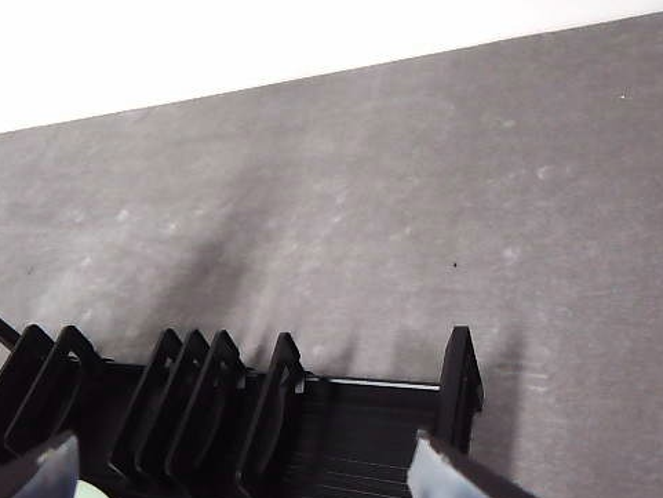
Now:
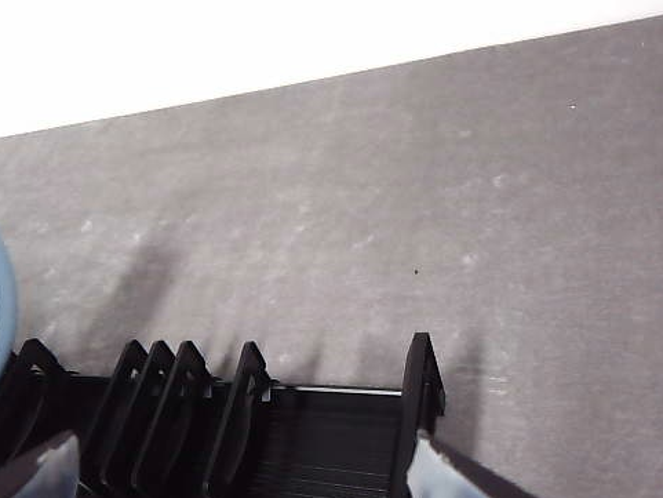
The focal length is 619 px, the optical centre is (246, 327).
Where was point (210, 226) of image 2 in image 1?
[245, 217]
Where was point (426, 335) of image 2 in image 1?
[466, 329]
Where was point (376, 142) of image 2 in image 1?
[416, 132]
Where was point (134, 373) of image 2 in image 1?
[168, 361]
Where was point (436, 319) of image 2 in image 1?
[475, 313]
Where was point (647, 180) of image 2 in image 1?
out of view
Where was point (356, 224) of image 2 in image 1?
[394, 215]
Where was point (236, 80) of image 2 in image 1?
[274, 69]
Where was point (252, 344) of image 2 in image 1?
[287, 335]
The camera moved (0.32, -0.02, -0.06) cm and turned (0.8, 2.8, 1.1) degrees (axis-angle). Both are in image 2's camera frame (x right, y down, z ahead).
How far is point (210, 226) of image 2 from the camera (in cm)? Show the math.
In image 1: (245, 217)
Lens distortion: small
Without the rotation = (245, 217) rotated by (-0.8, -2.8, -1.1) degrees = (213, 226)
Parallax in x = 213 - 210 = 3 px, too small to triangulate
Depth ~ 60.8 cm
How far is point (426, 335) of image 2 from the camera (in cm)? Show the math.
In image 1: (466, 329)
Lens distortion: small
Without the rotation = (466, 329) rotated by (-0.8, -2.8, -1.1) degrees = (433, 334)
Parallax in x = 433 - 426 = 7 px, too small to triangulate
Depth ~ 35.6 cm
